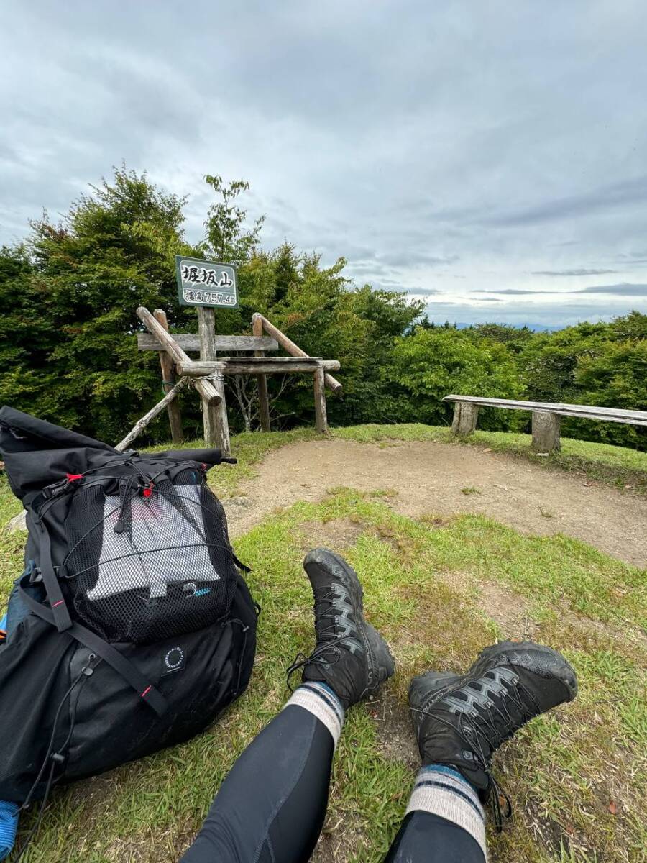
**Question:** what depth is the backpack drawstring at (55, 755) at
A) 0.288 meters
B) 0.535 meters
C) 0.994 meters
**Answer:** B)

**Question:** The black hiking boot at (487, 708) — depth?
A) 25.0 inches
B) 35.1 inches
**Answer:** A)

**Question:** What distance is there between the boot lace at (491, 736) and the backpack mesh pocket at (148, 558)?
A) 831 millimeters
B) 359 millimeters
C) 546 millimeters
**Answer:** C)

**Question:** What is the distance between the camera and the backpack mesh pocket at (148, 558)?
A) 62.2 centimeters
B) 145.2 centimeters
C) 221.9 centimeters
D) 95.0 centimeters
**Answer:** A)

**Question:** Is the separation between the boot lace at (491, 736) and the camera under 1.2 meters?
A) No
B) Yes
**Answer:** B)

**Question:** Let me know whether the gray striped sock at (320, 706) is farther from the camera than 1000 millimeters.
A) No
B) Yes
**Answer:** A)

